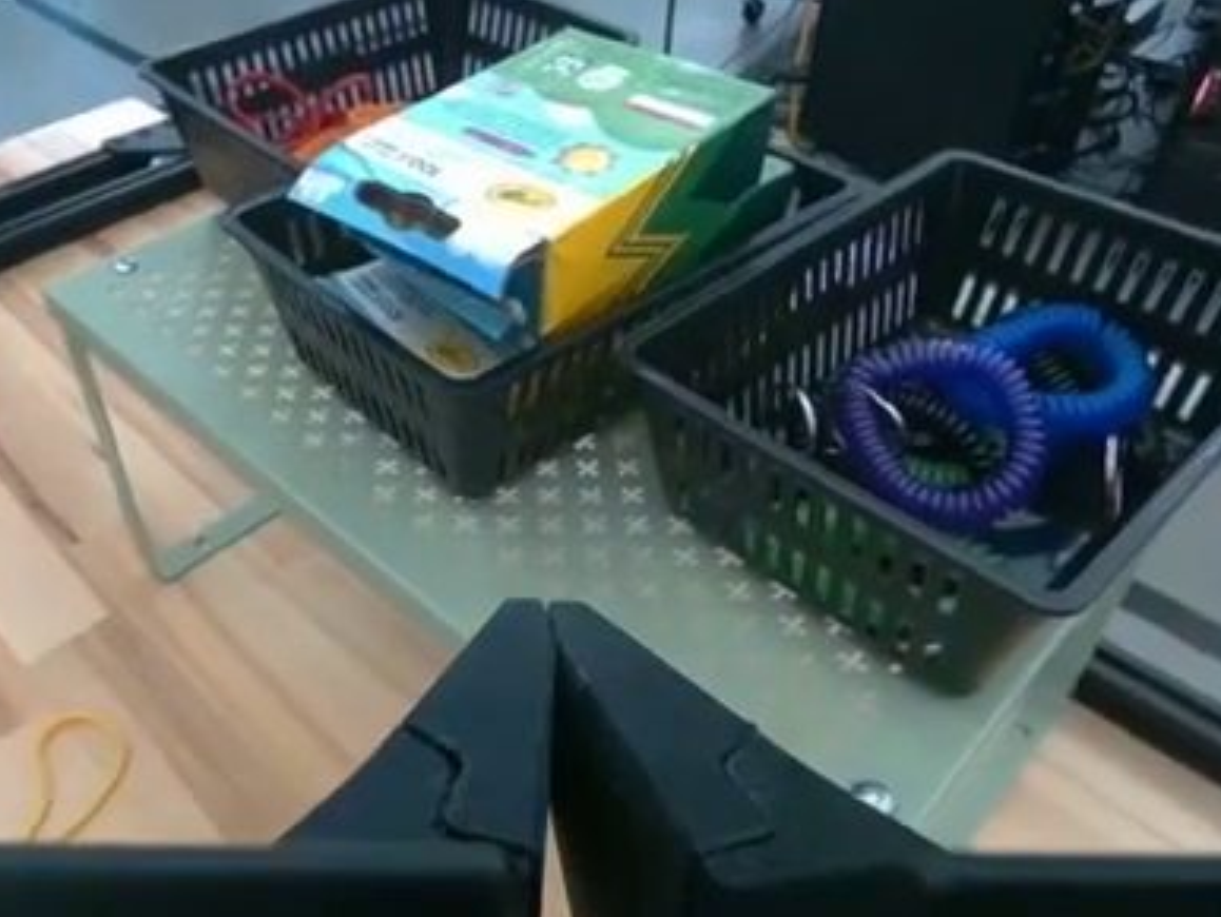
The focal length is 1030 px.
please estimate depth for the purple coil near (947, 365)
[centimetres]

About 26.1 centimetres from the camera.

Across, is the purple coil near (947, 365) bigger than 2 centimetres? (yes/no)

Yes

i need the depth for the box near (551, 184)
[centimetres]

The box near (551, 184) sits about 24.2 centimetres away.

